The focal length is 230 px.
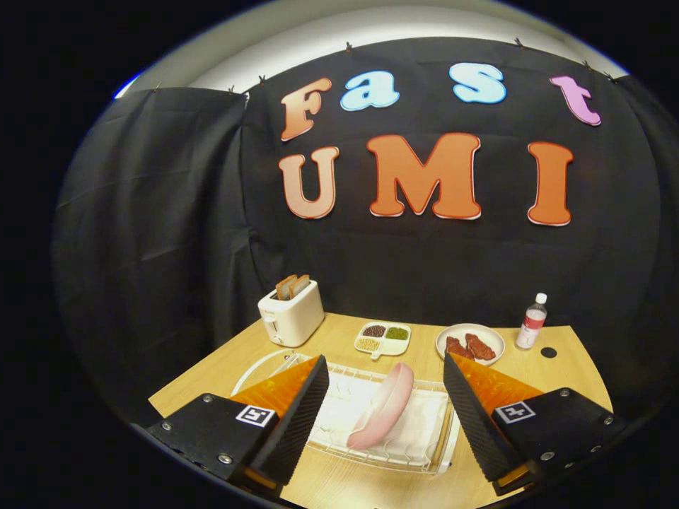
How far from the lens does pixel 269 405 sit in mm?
86

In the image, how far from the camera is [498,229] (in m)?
0.538

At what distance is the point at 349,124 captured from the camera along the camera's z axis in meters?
0.675

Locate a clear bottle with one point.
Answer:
(532, 322)

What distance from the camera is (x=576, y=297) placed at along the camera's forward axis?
0.433m

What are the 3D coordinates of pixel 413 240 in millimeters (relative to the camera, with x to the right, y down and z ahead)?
(224, -50, 682)

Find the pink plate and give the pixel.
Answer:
[385,413]

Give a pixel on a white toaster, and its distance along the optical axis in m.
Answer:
(290, 315), 0.578 m

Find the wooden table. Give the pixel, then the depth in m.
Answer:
[564,361], 0.299 m

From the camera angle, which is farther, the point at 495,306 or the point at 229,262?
the point at 229,262

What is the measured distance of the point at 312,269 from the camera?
921 mm

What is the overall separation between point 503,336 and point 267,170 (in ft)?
3.636

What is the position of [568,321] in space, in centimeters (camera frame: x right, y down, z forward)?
(75.4, 25.8, 45.7)

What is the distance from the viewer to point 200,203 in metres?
0.835

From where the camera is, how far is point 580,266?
41.2cm

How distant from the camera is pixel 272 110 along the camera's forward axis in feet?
2.682

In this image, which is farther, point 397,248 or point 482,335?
point 397,248

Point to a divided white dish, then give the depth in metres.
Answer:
[383, 338], 0.600 metres

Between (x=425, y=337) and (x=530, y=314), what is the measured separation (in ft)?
0.999

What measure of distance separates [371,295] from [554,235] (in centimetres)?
65.7

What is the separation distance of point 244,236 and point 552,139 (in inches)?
48.90

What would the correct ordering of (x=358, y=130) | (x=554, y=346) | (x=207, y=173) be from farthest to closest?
(x=207, y=173) > (x=358, y=130) > (x=554, y=346)

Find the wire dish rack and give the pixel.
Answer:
(419, 452)
